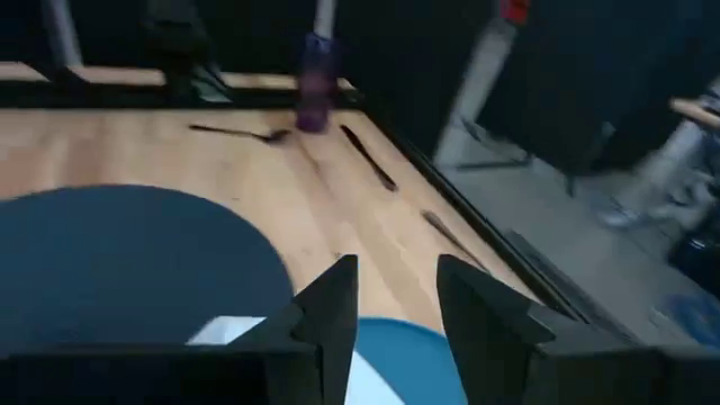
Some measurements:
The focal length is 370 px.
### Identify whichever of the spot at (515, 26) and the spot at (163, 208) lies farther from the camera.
The spot at (515, 26).

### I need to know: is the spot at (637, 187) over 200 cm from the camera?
Yes.

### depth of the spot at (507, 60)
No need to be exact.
271 cm.

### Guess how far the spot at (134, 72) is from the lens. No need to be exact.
71 cm.

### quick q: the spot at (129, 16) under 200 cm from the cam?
Yes.

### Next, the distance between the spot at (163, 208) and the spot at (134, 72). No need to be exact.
43 cm.

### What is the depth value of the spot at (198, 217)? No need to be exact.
45 cm.

